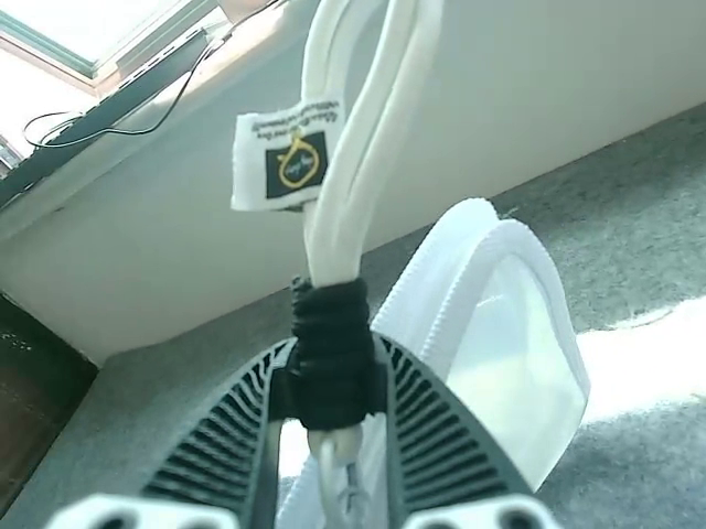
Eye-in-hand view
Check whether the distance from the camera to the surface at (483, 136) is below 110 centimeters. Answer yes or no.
Yes.
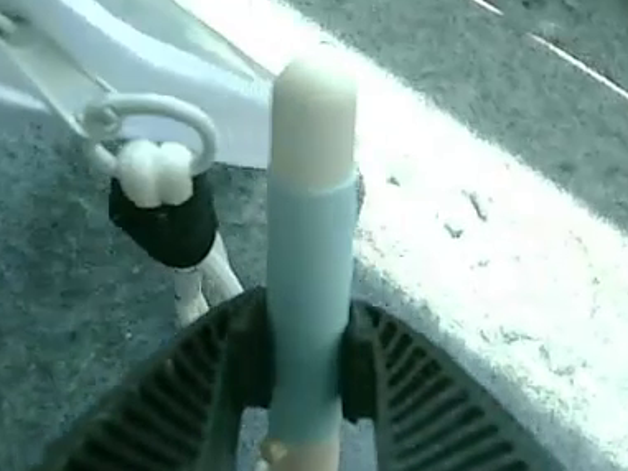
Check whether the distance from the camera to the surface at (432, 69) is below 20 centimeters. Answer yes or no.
No.
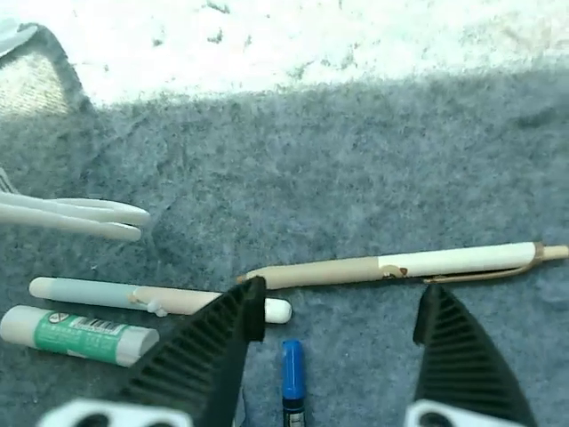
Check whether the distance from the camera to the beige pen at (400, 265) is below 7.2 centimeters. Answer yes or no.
No.
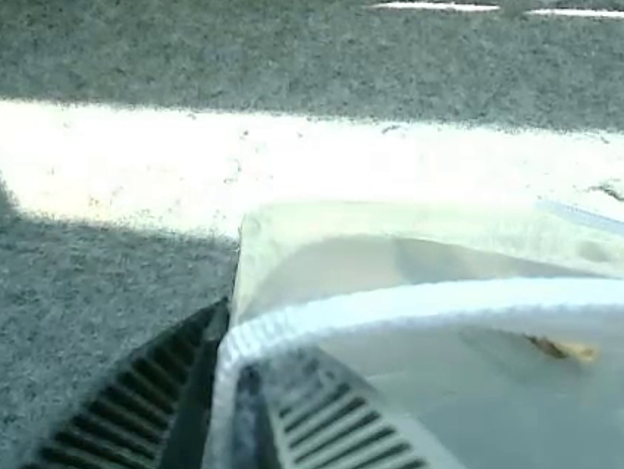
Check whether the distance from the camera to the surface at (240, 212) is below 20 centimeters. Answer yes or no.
No.
